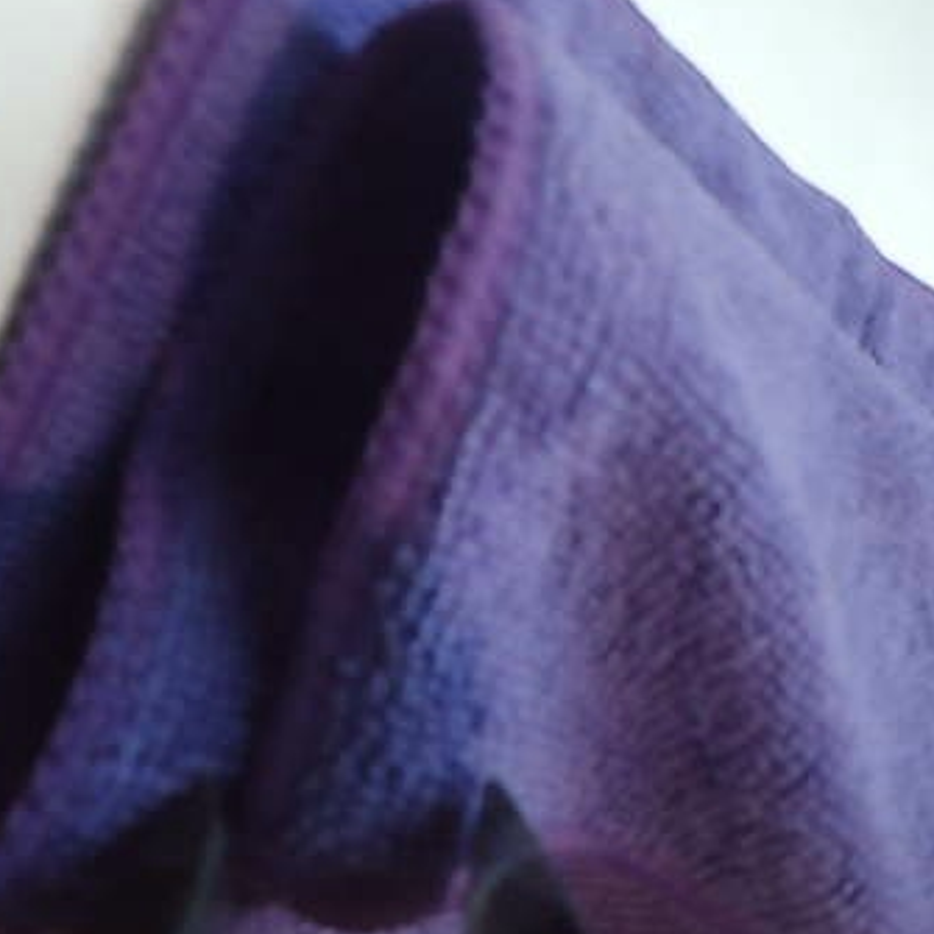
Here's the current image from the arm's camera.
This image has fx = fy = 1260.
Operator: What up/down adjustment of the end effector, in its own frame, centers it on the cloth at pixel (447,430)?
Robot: up: 2.3 cm
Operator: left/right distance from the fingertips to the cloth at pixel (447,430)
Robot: right: 0.7 cm
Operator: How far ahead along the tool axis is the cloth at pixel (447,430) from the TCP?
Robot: 2.0 cm
